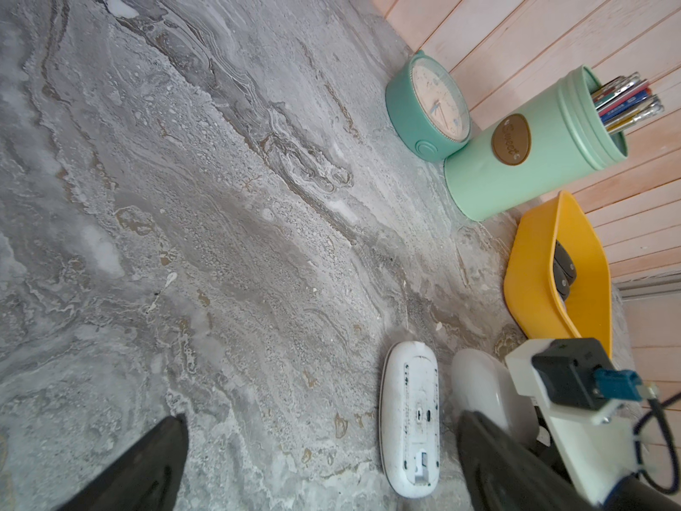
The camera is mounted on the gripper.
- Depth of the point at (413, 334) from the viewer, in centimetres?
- Approximately 29.1 cm
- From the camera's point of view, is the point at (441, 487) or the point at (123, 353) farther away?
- The point at (441, 487)
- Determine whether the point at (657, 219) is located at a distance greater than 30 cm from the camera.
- Yes
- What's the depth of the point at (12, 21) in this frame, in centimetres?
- Approximately 16.6 cm
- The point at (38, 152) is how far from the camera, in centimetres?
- Approximately 15.7 cm
